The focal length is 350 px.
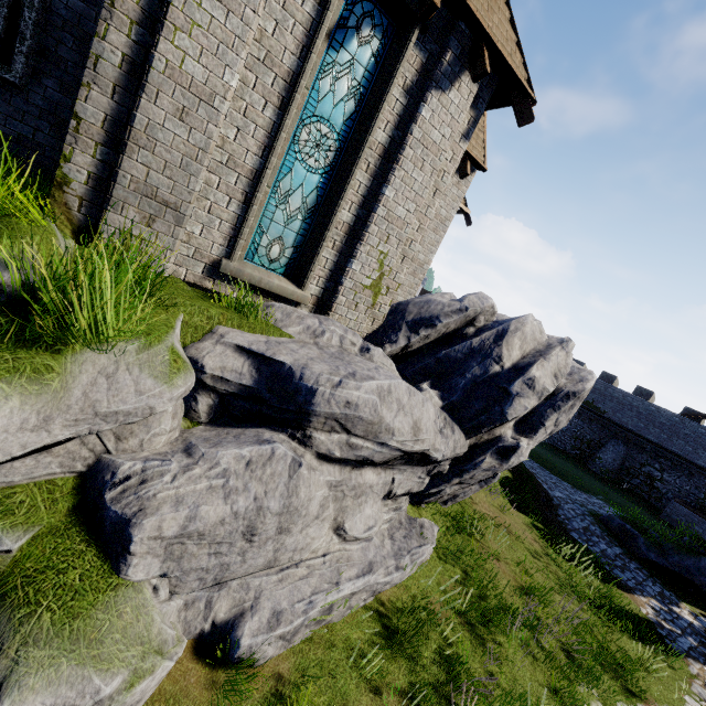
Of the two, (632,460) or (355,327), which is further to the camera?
(632,460)

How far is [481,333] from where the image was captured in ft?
27.1

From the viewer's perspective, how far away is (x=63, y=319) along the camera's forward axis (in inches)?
130

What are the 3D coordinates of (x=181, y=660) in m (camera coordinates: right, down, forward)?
(-1.89, 3.39, 3.89)

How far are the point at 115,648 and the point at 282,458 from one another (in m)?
2.12

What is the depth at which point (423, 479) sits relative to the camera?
726cm

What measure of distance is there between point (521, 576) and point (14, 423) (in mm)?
10940

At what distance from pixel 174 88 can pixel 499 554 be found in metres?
11.7

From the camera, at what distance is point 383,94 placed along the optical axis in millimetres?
6086

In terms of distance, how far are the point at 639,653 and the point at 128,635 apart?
1124 centimetres

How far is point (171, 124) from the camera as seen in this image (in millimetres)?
4730

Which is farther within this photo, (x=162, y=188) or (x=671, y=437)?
(x=671, y=437)

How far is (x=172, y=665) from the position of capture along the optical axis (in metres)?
3.45

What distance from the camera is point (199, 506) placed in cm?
352

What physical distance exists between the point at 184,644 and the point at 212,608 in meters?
0.41

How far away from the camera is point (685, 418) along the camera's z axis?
25.4m

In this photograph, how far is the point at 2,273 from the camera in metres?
3.02

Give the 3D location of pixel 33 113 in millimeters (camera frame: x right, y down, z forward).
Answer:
(-5658, -4251, 6254)

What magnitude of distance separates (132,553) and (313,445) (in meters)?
2.24

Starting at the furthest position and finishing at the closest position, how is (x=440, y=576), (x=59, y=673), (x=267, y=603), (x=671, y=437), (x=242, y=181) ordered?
(x=671, y=437), (x=440, y=576), (x=242, y=181), (x=267, y=603), (x=59, y=673)

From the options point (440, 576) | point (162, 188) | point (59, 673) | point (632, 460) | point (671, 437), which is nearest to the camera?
point (59, 673)

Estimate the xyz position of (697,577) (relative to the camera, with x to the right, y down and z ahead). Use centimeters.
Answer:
(1321, 860, 1352)

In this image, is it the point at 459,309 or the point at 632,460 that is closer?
the point at 459,309
